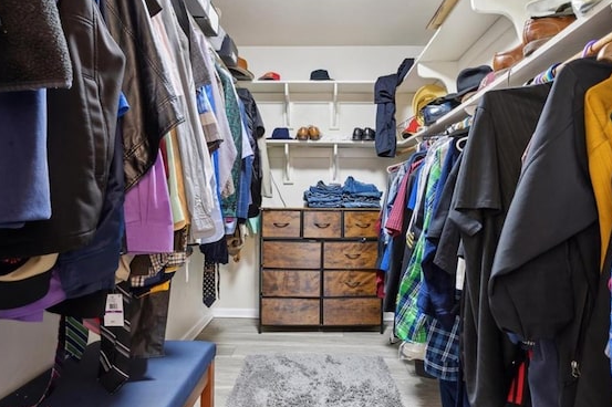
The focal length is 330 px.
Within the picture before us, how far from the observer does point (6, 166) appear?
39 cm

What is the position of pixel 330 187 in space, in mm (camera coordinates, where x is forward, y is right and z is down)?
(2611, 195, -127)

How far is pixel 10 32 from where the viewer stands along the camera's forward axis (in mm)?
357

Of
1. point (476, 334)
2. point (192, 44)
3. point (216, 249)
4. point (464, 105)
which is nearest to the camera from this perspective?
point (476, 334)

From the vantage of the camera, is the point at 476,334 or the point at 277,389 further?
the point at 277,389

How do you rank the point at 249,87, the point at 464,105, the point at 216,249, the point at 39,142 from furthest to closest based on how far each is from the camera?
the point at 249,87, the point at 216,249, the point at 464,105, the point at 39,142

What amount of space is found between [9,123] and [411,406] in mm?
1811

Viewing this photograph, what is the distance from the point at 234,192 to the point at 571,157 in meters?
1.19

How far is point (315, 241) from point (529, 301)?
1.88 metres

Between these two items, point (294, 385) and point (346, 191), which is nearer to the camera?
point (294, 385)

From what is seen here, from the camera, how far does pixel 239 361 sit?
2.02 m

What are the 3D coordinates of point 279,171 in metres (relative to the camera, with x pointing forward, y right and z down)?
(2.89, -0.23, -0.28)

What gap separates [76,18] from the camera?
0.50m

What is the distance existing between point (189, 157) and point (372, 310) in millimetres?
2066

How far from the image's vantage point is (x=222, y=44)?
194cm

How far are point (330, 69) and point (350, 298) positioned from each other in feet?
6.25

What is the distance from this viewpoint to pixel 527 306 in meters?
0.61

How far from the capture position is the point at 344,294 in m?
2.44

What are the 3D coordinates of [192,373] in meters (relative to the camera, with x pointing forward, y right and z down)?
(1.02, -0.35, 0.53)

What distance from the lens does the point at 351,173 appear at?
2.87 metres

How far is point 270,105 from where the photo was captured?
9.45 feet

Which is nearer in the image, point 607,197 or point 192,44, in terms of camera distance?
point 607,197

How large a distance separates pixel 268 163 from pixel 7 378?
1.94 m
